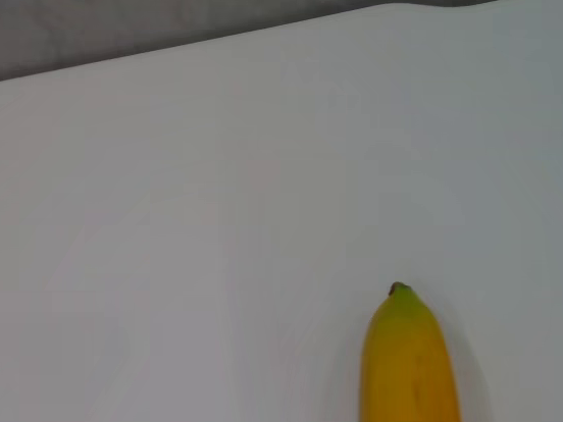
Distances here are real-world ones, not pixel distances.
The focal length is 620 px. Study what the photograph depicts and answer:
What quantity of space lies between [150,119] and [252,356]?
0.606 feet

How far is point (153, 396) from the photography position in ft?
0.906

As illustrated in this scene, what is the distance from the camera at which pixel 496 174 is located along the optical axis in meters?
0.325

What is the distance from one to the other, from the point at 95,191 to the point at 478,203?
0.212 metres

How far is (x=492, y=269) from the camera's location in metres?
0.292

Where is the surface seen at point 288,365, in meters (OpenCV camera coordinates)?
(0.003, 0.068, 0.274)

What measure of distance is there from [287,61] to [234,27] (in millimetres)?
80

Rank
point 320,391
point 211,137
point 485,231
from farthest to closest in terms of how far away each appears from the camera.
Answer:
point 211,137, point 485,231, point 320,391

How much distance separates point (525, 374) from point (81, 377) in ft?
0.639

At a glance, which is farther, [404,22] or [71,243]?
[404,22]

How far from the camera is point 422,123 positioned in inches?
14.05

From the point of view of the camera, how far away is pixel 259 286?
298 mm

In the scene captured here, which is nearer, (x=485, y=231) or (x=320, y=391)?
(x=320, y=391)

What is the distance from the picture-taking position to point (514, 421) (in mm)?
246

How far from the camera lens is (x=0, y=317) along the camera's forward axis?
1.042 feet

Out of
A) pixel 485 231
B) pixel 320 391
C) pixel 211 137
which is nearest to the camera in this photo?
pixel 320 391

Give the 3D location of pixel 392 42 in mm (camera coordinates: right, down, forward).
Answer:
(73, -111, 412)

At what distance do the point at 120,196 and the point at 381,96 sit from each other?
0.545ft

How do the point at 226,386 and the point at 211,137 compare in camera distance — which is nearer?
the point at 226,386

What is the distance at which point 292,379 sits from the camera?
10.65 inches

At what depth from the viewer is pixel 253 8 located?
1.514 feet

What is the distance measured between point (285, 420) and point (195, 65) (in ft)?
0.848

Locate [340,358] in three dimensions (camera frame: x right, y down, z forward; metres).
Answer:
(0.026, 0.065, 0.274)
